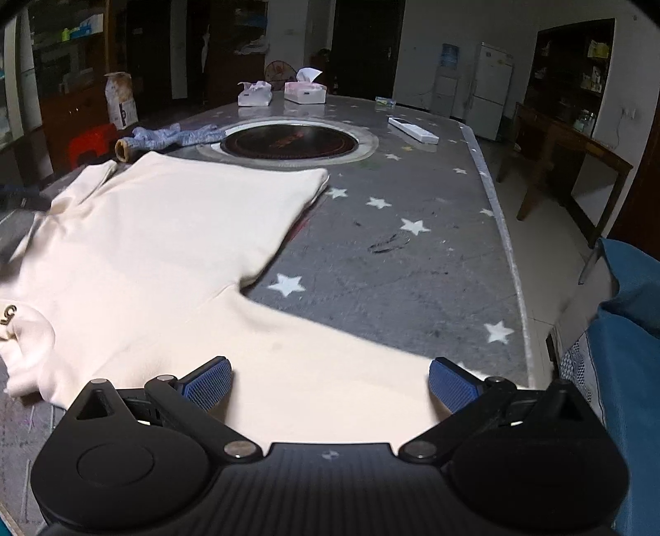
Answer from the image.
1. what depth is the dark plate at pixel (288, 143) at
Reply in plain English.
Its depth is about 47.0 cm.
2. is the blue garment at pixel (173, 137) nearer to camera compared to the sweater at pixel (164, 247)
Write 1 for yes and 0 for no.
0
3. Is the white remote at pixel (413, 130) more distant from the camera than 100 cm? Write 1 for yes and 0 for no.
0
